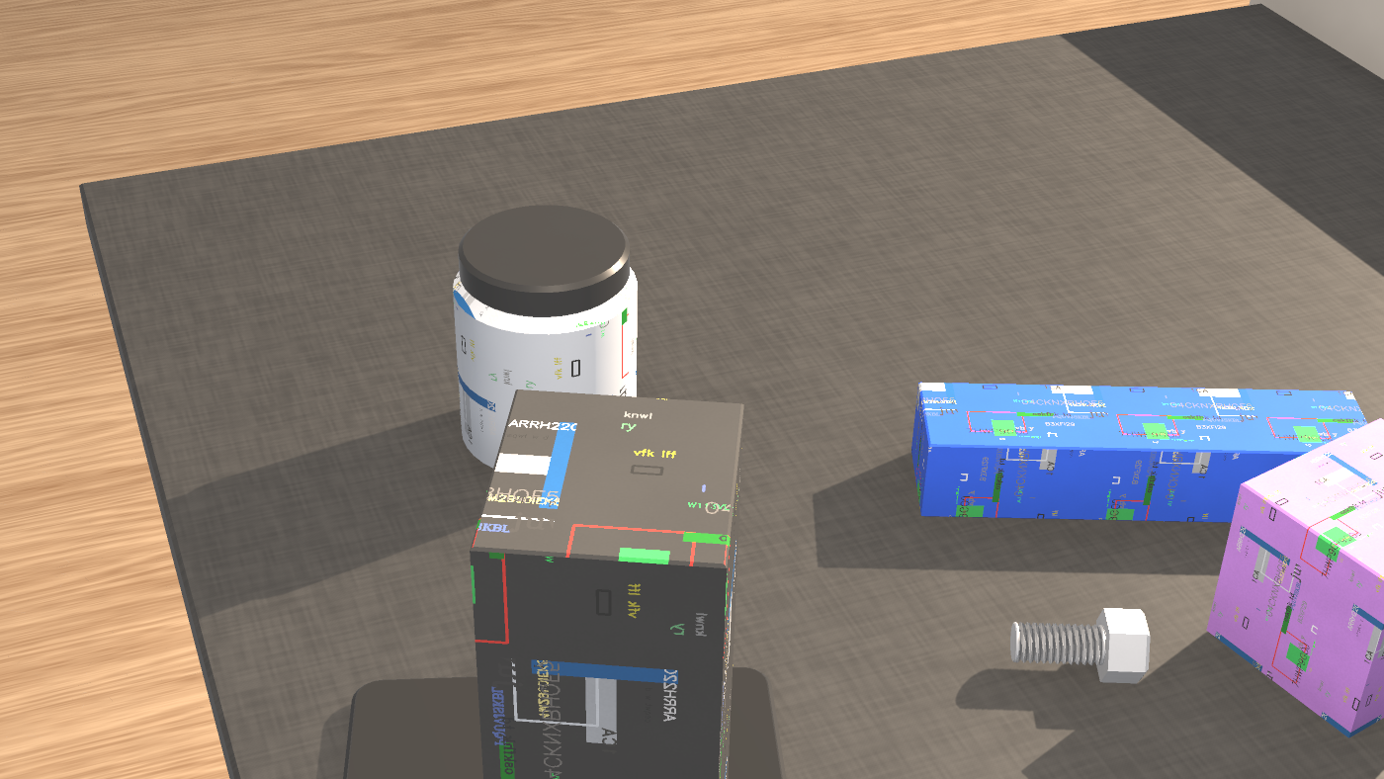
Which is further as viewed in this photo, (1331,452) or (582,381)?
(582,381)

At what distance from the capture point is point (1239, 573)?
2.344ft

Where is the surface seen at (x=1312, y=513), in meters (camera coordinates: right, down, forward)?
(0.227, 0.045, 0.684)

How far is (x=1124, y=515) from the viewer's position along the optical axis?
2.612ft

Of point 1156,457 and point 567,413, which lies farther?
point 1156,457

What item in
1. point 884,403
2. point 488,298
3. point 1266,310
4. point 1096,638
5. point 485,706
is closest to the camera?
point 485,706

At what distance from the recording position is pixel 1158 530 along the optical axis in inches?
31.24

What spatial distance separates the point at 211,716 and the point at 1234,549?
107.6 centimetres

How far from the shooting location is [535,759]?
1.670ft

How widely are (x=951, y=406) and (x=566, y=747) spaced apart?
340 millimetres

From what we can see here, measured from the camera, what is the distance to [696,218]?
1.009 metres

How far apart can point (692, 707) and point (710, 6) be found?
96.16 inches

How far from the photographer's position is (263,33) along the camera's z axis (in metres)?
2.728

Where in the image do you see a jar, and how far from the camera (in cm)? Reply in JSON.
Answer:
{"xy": [541, 314], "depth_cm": 76.2}

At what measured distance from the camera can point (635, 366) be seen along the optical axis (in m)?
0.811

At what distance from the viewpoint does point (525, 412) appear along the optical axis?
51.8cm

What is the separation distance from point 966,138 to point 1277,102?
8.13 inches

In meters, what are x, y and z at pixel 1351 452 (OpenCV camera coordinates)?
(0.253, 0.024, 0.716)
